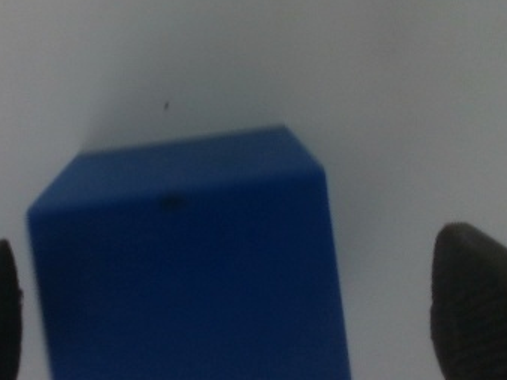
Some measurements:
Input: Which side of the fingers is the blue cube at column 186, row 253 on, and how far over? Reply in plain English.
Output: The lateral move that lines the hand up with the blue cube at column 186, row 253 is 0.8 cm left.
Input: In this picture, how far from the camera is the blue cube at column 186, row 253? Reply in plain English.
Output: The camera's distance to the blue cube at column 186, row 253 comes out to 13.0 cm.
